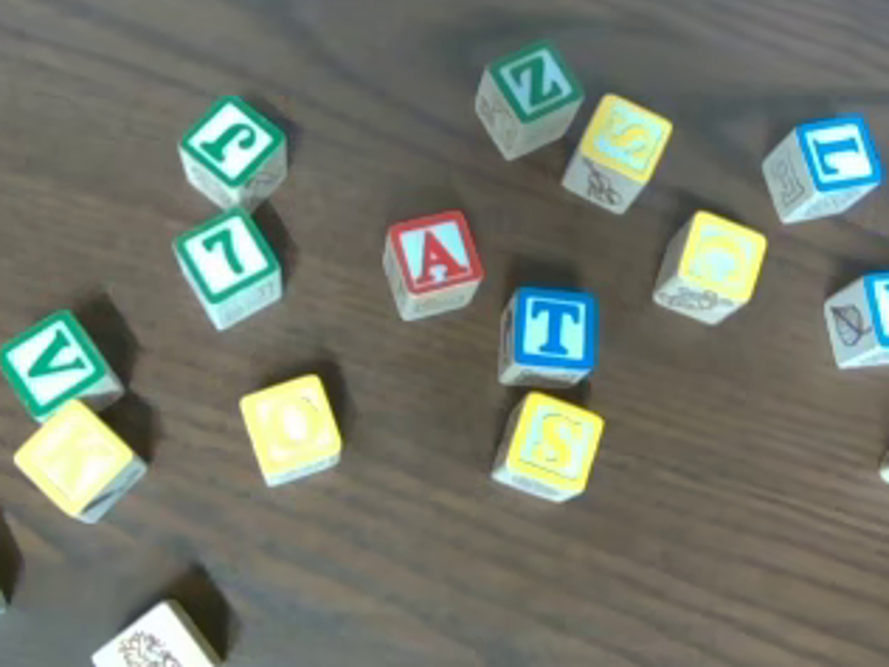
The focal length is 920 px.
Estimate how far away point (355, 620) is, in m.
0.341
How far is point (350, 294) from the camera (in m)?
0.367
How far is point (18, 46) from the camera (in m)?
0.377
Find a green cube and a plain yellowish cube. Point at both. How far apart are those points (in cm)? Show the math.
Green cube: pixel (52, 361), depth ≈ 32.1 cm
Plain yellowish cube: pixel (82, 465), depth ≈ 31.4 cm
Gap in the image plane ≈ 3.9 cm
Depth gap = 32.1 - 31.4 = 0.7 cm
Total distance = sqrt(gap in the image plane^2 + depth gap^2) = sqrt(3.9^2 + 0.7^2) = 4.0 cm
